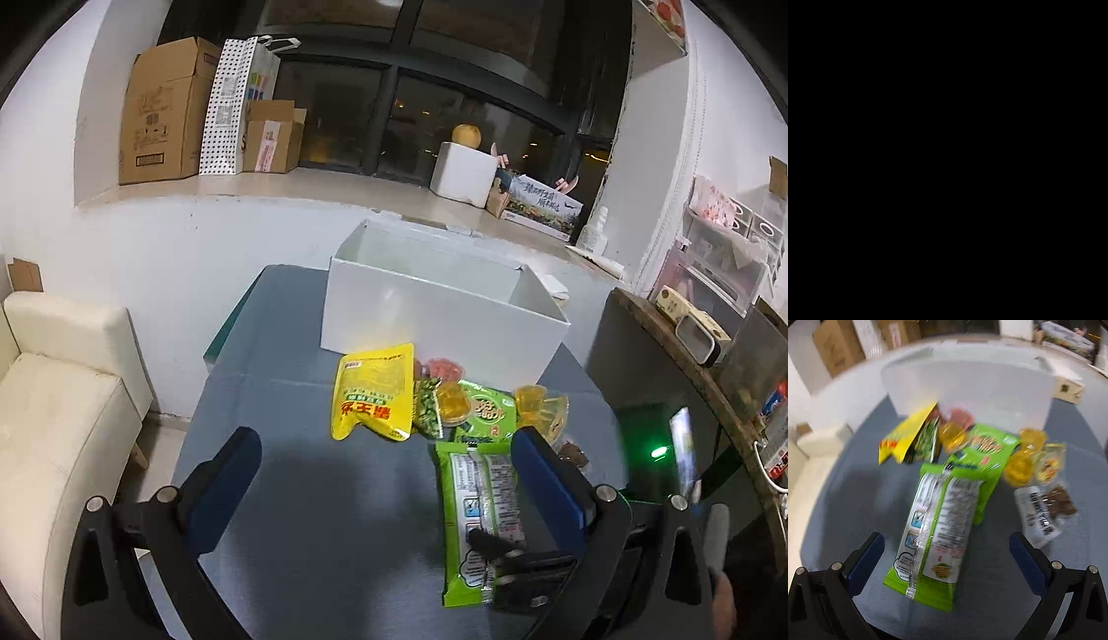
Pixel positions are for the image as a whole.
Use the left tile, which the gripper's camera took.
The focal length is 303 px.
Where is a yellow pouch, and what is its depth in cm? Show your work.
Location: (372, 392)
Edges: (333, 391), (413, 392)
Size in the image = √((413 − 333)² + (392 − 391)²) = 80 px
Real size ≈ 8.2 cm
Distance = focal length × real size / size in the image = 303 × 8.2 / 80 = 31.1 cm
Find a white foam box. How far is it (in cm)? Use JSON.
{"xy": [463, 172], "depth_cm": 79.5}
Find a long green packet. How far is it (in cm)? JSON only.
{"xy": [480, 512], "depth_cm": 20.9}
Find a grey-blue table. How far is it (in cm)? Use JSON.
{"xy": [296, 492], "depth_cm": 21.6}
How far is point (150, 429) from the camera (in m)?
0.746
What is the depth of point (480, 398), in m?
0.337
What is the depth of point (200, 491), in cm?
6.3
